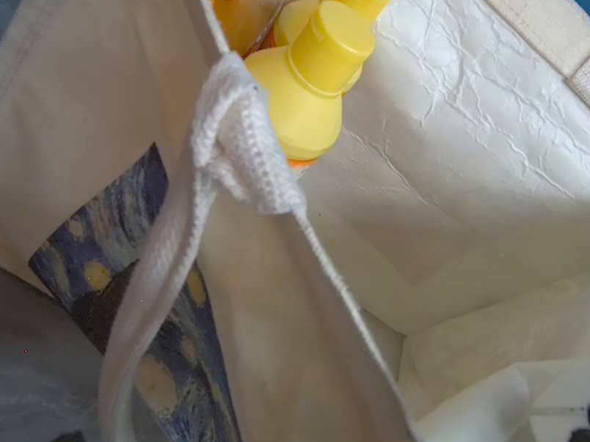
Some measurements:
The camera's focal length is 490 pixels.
Q: width of the yellow cap at (334,45)?
A: 2.7 centimeters
Q: Say which is more distant from the camera: the yellow cap at (334,45) or the shopping bag at (510,155).
A: the shopping bag
